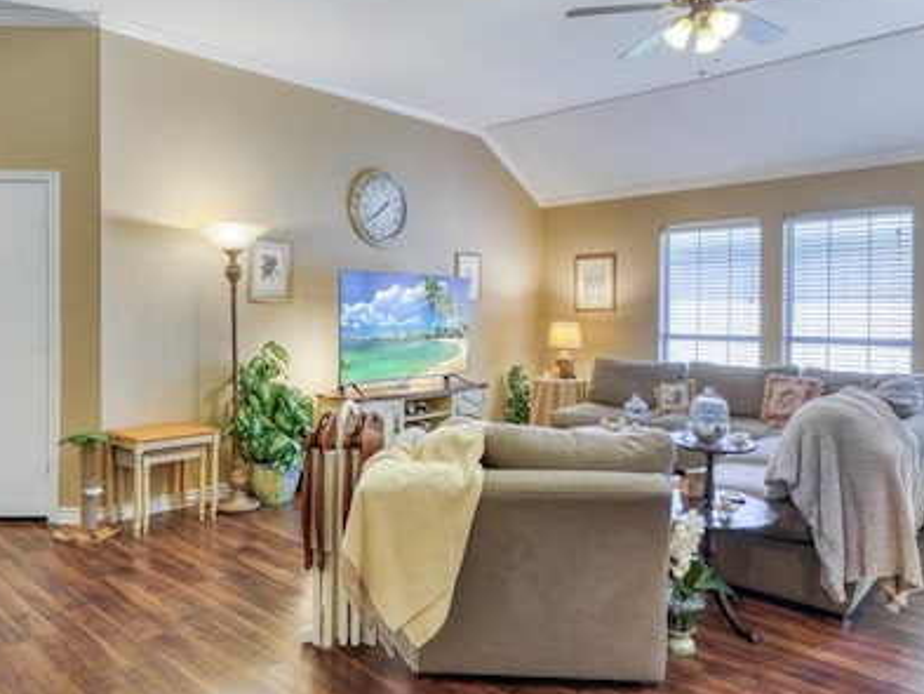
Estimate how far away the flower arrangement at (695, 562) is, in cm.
262.2
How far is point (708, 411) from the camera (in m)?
3.234
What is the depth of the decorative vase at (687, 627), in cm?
267.0
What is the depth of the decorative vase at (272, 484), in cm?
468.8
